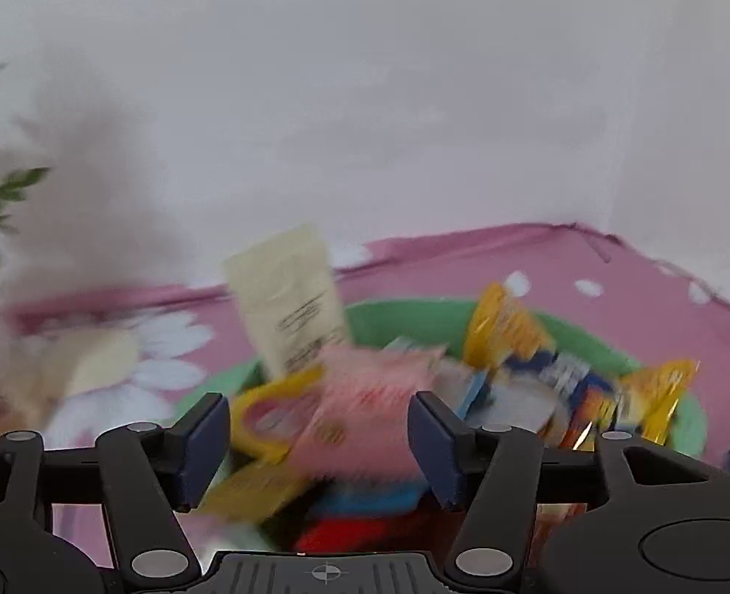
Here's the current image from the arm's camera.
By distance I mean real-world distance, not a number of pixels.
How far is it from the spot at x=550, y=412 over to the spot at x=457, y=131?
roughly 328 mm
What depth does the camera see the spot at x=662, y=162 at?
roughly 506 mm
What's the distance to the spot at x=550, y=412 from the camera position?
roughly 206 mm
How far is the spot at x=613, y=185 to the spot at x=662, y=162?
roughly 76 mm
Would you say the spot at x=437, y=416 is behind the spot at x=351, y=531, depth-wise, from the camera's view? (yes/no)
no
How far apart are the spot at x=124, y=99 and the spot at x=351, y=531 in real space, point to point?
roughly 332 mm
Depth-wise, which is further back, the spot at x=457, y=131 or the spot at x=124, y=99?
the spot at x=457, y=131
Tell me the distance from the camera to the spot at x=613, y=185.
roughly 575 mm
